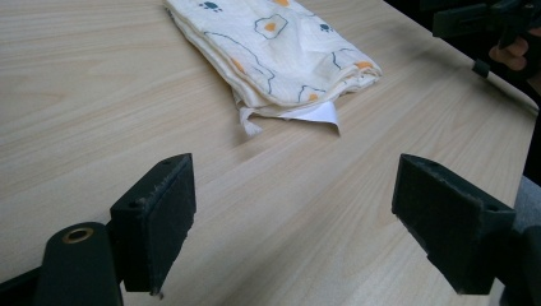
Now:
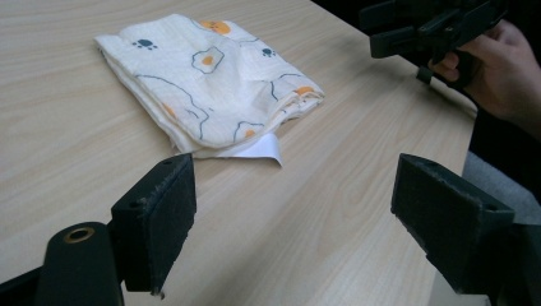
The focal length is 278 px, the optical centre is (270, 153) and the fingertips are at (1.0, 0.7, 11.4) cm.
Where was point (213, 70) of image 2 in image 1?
[276, 35]
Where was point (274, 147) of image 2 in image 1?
[334, 115]
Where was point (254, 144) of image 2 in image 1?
[315, 110]
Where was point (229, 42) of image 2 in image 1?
[291, 12]
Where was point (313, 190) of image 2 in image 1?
[371, 161]
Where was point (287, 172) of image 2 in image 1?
[346, 141]
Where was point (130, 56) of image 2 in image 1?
[198, 15]
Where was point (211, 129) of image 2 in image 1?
[278, 86]
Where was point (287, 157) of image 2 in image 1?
[345, 127]
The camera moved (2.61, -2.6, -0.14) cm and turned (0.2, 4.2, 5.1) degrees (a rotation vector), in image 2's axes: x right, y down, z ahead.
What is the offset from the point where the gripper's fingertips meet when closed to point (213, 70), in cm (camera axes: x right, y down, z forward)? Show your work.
Match in image 1: (276, 35)
Lens distortion: small
Corrected for the turn = (276, 35) rotated by (-0.2, -4.2, -5.1) degrees = (245, 37)
Shift in y = 37 - 70 = -33 px
Pixels from centre = 37 - 153 = -116 px
Depth = (focal length · move down - pixels from centre · move ahead) / shift = (278 · (-2.6) - (-116) · (-0.14)) / (-33) = (-722.8 - 16.24) / (-33) = -739.04 / (-33) = 22.4 cm
Right of the camera = (x - centre x) · depth / focal length = (213 - 270) · 22.4 / 278 = -4.6 cm
Down from the camera = (y - centre y) · depth / focal length = (70 - 153) · 22.4 / 278 = -6.7 cm
Offset = (right, down, depth) - fingertips = (-4.6, -6.7, 22.4) - (1.0, 0.7, 11.4) = (-5.6, -7.4, 11.0) cm
Would closing now pinch that exact spot? no
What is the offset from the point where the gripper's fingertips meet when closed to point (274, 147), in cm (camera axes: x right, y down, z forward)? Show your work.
Match in image 1: (334, 115)
Lens distortion: small
Corrected for the turn = (334, 115) rotated by (-0.2, -4.2, -5.1) degrees = (309, 112)
Shift in x = 309 - 274 = 35 px
Pixels from centre = 309 - 270 = 39 px
Depth = (focal length · move right - pixels from centre · move ahead) / shift = (278 · 2.61 - 39 · (-0.14)) / 35 = (725.58 - (-5.46)) / 35 = 731.04 / 35 = 20.9 cm
Right of the camera = (x - centre x) · depth / focal length = (274 - 270) · 20.9 / 278 = 0.3 cm
Down from the camera = (y - centre y) · depth / focal length = (147 - 153) · 20.9 / 278 = -0.5 cm
Offset = (right, down, depth) - fingertips = (0.3, -0.5, 20.9) - (1.0, 0.7, 11.4) = (-0.7, -1.2, 9.5) cm
Would closing now pinch that exact spot? no
